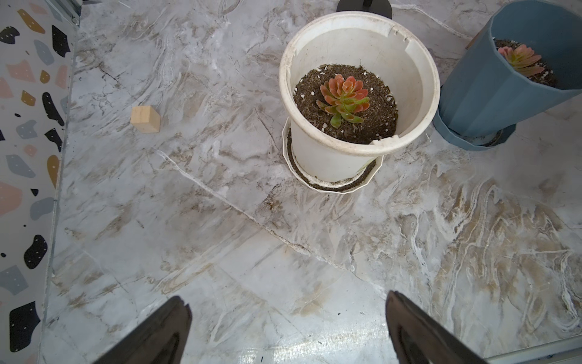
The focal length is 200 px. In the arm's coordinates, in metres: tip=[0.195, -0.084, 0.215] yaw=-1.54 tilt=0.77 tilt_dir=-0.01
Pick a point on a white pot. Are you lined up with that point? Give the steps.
White pot: at (354, 38)
Spot straight below the gripper: (283, 271)
Gap right in the picture ≈ 0.085 m
Gap up in the picture ≈ 0.254 m
Picture right, in the arm's axes = (cos(yaw), sin(yaw)) = (cos(-1.54), sin(-1.54)) = (0.031, -1.000)
Picture up, in the arm's axes = (-sin(yaw), cos(yaw)) = (1.000, 0.031)
Move = gap right × picture right + gap up × picture up = 0.085 × (0.031, -1.000) + 0.254 × (1.000, 0.031) = (0.257, -0.077) m
Goal = tip + move = (0.195, -0.084) + (0.257, -0.077) = (0.452, -0.161) m
Distance to move = √(0.257² + (-0.077)²) = 0.268 m
Lined up (within 0.02 m)? 0.268 ≥ 0.02, so no
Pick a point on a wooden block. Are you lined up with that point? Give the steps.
Wooden block: at (146, 118)
Spot straight below the gripper: (283, 271)
Gap right in the picture ≈ -0.218 m
Gap up in the picture ≈ 0.220 m
Picture right, in the arm's axes = (cos(yaw), sin(yaw)) = (cos(-1.54), sin(-1.54)) = (0.031, -1.000)
Picture up, in the arm's axes = (-sin(yaw), cos(yaw)) = (1.000, 0.031)
Move = gap right × picture right + gap up × picture up = -0.218 × (0.031, -1.000) + 0.220 × (1.000, 0.031) = (0.213, 0.225) m
Goal = tip + move = (0.195, -0.084) + (0.213, 0.225) = (0.408, 0.141) m
Distance to move = √(0.213² + 0.225²) = 0.310 m
Lined up (within 0.02 m)? 0.310 ≥ 0.02, so no
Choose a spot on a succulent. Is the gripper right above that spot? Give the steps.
Succulent: at (344, 94)
Spot straight below the gripper: (283, 271)
Gap right in the picture ≈ 0.071 m
Gap up in the picture ≈ 0.191 m
Picture right, in the arm's axes = (cos(yaw), sin(yaw)) = (cos(-1.54), sin(-1.54)) = (0.031, -1.000)
Picture up, in the arm's axes = (-sin(yaw), cos(yaw)) = (1.000, 0.031)
Move = gap right × picture right + gap up × picture up = 0.071 × (0.031, -1.000) + 0.191 × (1.000, 0.031) = (0.193, -0.065) m
Goal = tip + move = (0.195, -0.084) + (0.193, -0.065) = (0.388, -0.149) m
Distance to move = √(0.193² + (-0.065)²) = 0.204 m
Lined up (within 0.02 m)? 0.204 ≥ 0.02, so no
